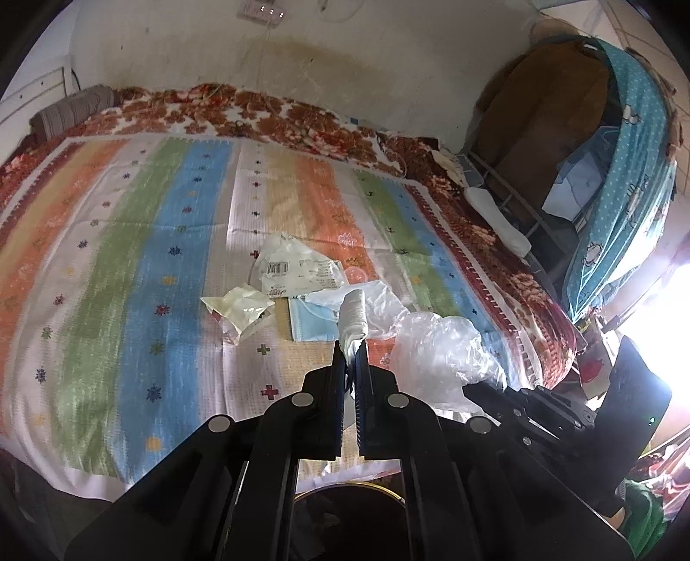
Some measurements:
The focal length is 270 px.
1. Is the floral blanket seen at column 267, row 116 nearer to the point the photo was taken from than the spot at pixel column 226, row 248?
No
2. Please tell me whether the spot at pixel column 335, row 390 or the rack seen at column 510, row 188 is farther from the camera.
The rack seen at column 510, row 188
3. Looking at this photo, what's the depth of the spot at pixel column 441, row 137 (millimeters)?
1193 millimeters
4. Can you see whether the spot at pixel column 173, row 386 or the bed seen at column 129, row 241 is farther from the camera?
The bed seen at column 129, row 241
